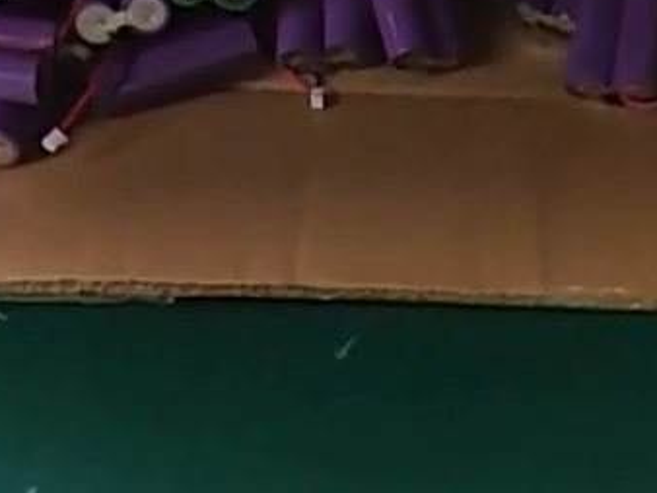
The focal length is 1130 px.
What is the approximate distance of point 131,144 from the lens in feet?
1.382

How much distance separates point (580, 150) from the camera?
439 millimetres

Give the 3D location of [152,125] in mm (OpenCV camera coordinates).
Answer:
(-65, -45, 426)

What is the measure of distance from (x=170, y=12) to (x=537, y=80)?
0.143 m

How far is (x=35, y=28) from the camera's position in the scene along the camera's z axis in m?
0.409

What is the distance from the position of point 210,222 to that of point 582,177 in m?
0.146

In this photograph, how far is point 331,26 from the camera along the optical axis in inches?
17.13

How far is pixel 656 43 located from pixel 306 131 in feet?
0.475

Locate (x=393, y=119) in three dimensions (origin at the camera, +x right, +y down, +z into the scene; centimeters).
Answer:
(2.5, -5.0, 43.8)

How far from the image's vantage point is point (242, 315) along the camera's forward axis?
378mm

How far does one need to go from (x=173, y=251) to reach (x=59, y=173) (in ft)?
0.164

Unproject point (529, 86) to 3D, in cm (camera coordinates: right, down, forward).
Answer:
(8.0, -6.4, 44.2)

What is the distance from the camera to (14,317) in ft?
1.241

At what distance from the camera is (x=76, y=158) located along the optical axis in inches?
16.28

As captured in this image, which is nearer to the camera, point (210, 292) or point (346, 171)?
point (210, 292)

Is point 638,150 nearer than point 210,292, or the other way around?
point 210,292

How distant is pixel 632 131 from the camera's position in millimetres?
435

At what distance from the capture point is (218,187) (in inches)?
16.93

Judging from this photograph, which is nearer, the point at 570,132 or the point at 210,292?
the point at 210,292

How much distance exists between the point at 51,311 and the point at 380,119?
143 mm
